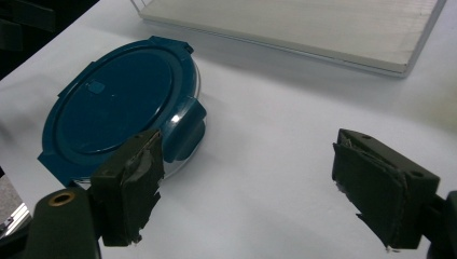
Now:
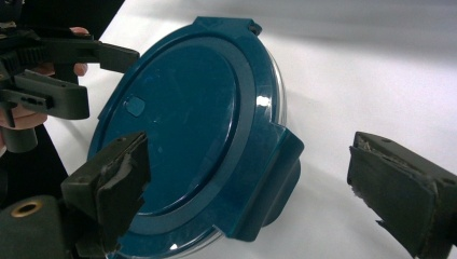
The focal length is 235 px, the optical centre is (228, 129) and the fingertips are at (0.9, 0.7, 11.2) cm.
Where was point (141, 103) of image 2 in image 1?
[102, 85]
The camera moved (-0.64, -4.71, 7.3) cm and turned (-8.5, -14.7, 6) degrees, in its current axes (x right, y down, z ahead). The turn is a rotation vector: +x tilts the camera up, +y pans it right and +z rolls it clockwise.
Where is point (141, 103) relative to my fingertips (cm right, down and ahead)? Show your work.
Match in image 1: (102, 85)
Lens distortion: small
Without the rotation = (102, 85) rotated by (8.5, 14.7, -6) degrees = (164, 64)
Parallax in y = 64 − 103 = -39 px
Pixels from centre = 64 − 129 = -65 px
Depth = (focal length × move down − pixels from centre × move ahead) / parallax = (235 × (-4.71) − (-65) × 7.3) / (-39) = (-1106.85 − (-474.5)) / (-39) = -632.35 / (-39) = 16.2 cm
Right of the camera = (x − centre x) × depth / focal length = (141 − 228) × 16.2 / 235 = -6.0 cm
Down from the camera = (y − centre y) × depth / focal length = (103 − 129) × 16.2 / 235 = -1.8 cm
Offset = (right, down, depth) − fingertips = (-6.0, -1.8, 16.2) − (0.9, 0.7, 11.2) = (-6.9, -2.5, 5.0) cm
Would the fingertips close on that exact spot? no
